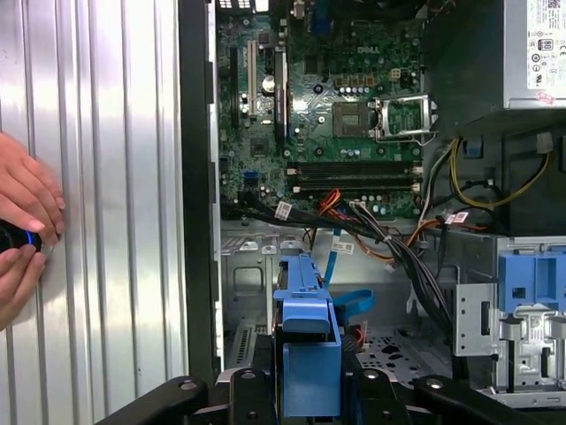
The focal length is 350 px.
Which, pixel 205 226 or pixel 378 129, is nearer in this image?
pixel 205 226

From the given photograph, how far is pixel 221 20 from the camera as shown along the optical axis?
16.18 inches

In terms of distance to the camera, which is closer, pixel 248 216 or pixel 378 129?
pixel 248 216

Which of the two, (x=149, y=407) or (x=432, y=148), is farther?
(x=432, y=148)

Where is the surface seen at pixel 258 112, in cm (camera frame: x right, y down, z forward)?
(-2.6, -12.3, 41.3)

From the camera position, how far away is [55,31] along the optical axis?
42.9 centimetres

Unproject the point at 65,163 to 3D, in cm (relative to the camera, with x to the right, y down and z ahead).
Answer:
(-27.0, -6.6, 43.5)

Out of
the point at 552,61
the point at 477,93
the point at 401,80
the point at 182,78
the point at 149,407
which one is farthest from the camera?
the point at 401,80

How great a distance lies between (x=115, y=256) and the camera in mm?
441

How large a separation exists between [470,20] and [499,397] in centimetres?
33.5

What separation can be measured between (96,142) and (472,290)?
44.3 cm

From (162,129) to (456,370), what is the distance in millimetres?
414

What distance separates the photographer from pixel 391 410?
92 mm

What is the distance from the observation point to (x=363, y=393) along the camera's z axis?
10.2 centimetres

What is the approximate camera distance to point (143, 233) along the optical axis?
1.444 feet

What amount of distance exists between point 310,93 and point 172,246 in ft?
0.83

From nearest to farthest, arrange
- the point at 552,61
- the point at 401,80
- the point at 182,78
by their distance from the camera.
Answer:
the point at 182,78
the point at 552,61
the point at 401,80

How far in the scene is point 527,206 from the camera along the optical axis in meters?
0.39

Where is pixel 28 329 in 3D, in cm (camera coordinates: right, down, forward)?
(-32.1, 14.4, 44.1)

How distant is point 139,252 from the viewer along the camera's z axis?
0.44 meters

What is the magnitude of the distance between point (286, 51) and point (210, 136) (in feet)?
0.48

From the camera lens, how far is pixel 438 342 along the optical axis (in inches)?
15.60

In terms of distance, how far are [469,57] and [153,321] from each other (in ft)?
1.51
